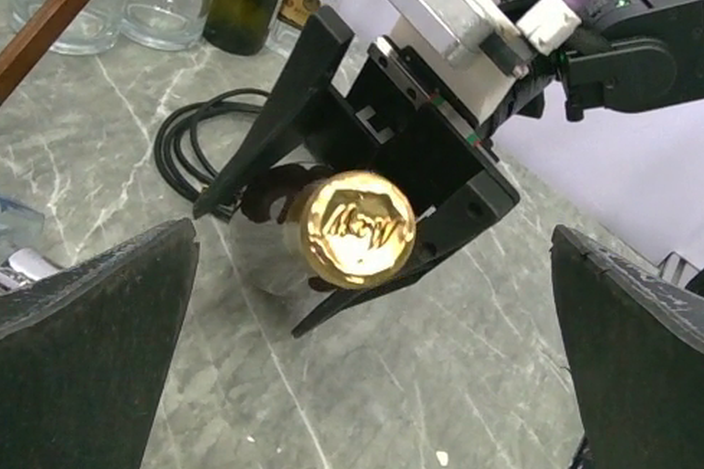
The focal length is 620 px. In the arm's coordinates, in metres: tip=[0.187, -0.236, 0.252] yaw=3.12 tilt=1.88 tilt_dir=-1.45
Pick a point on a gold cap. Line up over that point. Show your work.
Gold cap: pixel (362, 229)
Where the gripper would land: (371, 237)
Gap right in the picture: about -0.003 m
Gap up in the picture: about 0.000 m
Picture right, in the arm's axes = (cos(yaw), sin(yaw)) = (cos(3.12), sin(3.12)) = (-1.000, 0.022)
Picture up, in the arm's axes = (-sin(yaw), cos(yaw)) = (-0.022, -1.000)
Move = gap right * picture right + gap up * picture up = -0.003 * (-1.000, 0.022) + 0.000 * (-0.022, -1.000) = (0.003, 0.000) m
New position = tip + move = (0.187, -0.236) + (0.003, 0.000) = (0.190, -0.236) m
Length of the move = sqrt(0.003^2 + 0.000^2) = 0.003 m
Lined up to begin with (within 0.02 m)? 0.003 < 0.02, so yes
